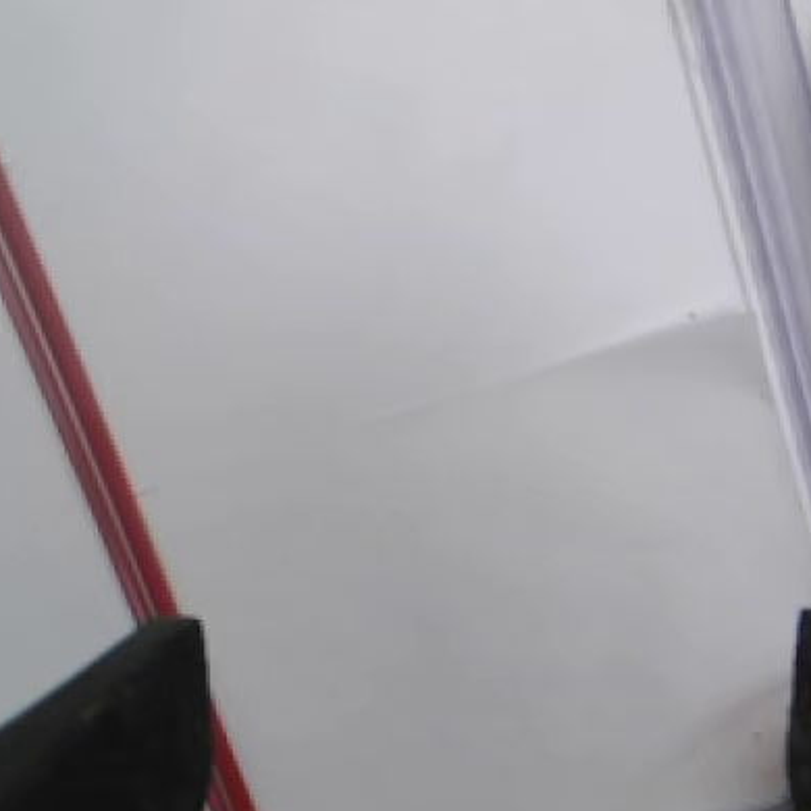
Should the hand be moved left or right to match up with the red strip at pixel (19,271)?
left
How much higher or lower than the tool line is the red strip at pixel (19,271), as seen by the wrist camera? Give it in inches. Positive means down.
-1
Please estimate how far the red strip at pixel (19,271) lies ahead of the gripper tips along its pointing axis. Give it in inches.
5
